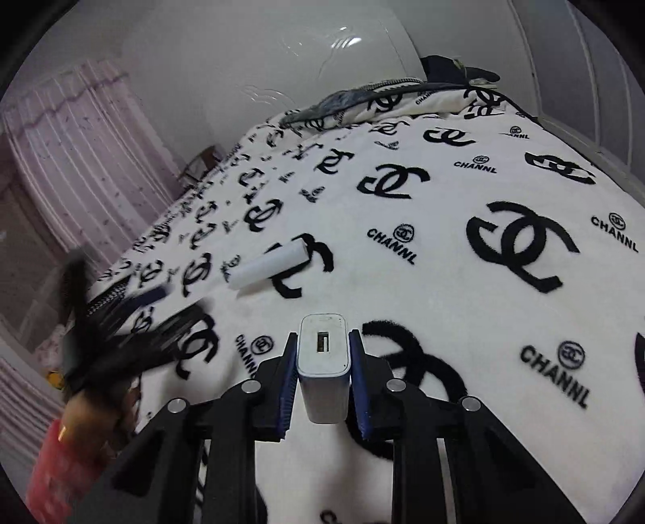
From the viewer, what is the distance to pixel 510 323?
0.143 metres

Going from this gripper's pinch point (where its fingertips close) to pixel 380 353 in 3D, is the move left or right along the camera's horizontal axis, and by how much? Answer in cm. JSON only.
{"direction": "right", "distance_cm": 4.2}

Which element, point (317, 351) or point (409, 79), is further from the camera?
point (409, 79)

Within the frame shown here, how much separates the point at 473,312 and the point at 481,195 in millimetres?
153

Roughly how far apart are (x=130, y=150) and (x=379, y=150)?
222.9 centimetres

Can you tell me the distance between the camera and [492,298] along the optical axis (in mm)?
164

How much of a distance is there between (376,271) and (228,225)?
43.8 centimetres

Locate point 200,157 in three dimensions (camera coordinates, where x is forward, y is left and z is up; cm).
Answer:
(208.2, 126.9, 124.8)

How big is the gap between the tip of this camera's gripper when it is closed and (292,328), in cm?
12.3

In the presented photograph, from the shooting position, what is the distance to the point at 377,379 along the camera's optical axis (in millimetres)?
81

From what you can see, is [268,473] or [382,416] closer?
[382,416]

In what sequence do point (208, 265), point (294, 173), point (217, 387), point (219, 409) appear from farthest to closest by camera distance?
point (294, 173) > point (208, 265) > point (217, 387) > point (219, 409)

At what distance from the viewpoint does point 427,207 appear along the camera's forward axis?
264mm

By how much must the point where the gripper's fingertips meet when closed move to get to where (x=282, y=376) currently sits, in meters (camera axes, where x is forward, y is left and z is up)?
(-0.046, 0.016, 0.002)

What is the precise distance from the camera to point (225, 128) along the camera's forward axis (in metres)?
1.756

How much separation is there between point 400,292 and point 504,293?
0.304 feet

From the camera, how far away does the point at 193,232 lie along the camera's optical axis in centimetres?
65.8

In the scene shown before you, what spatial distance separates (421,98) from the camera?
0.484 m

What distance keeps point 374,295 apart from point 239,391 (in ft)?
0.561

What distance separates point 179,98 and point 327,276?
2.521 meters

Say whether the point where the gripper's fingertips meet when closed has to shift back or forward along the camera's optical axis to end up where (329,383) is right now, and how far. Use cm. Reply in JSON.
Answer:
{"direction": "back", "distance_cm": 3.1}

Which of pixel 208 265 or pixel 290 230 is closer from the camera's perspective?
pixel 290 230

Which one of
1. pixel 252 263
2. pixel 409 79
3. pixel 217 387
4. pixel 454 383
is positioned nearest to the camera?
pixel 454 383

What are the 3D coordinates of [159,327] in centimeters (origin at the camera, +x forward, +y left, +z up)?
(17.1, 13.8, -4.0)

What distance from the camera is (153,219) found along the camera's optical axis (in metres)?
1.719

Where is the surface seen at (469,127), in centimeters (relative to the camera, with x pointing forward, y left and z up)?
(34.1, -27.1, 28.5)

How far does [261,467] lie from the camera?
157mm
